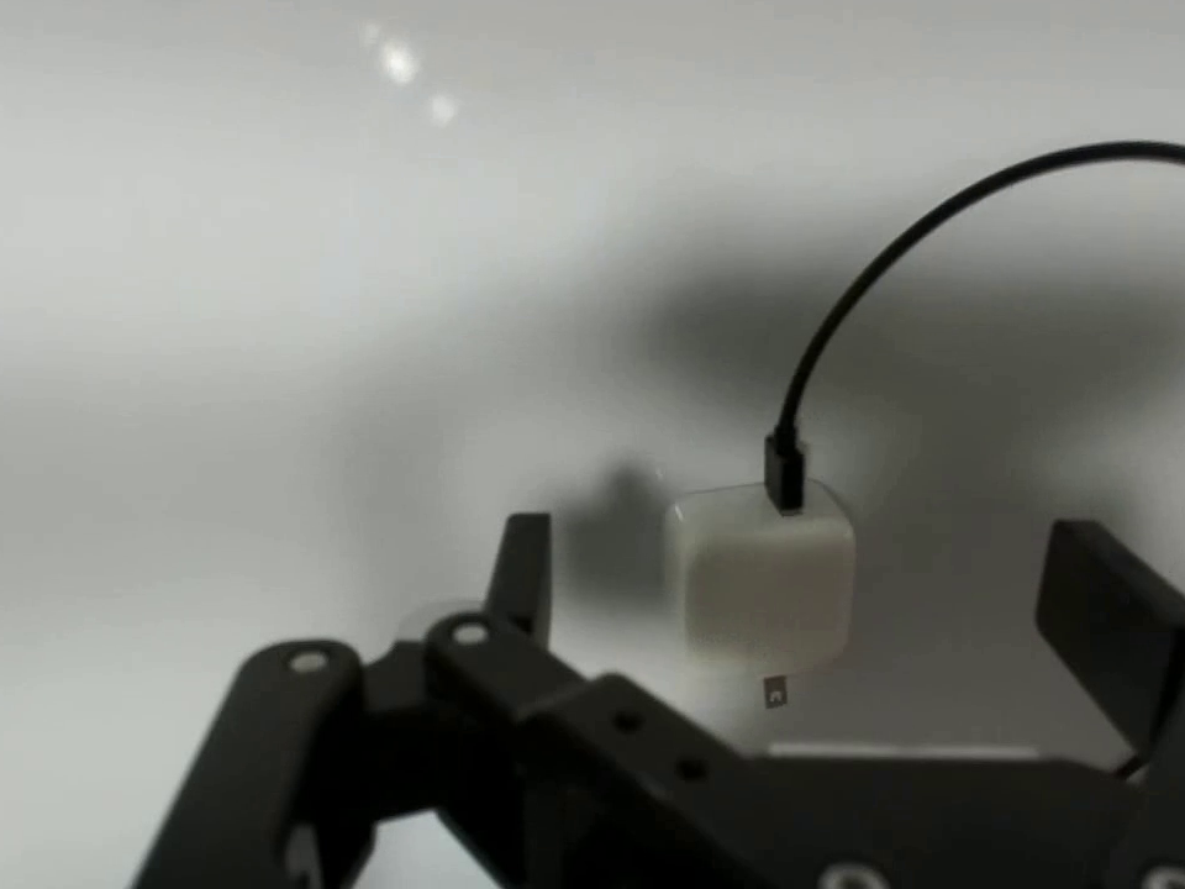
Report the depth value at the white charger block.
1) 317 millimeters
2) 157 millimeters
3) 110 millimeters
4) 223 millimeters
4
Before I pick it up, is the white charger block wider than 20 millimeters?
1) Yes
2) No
1
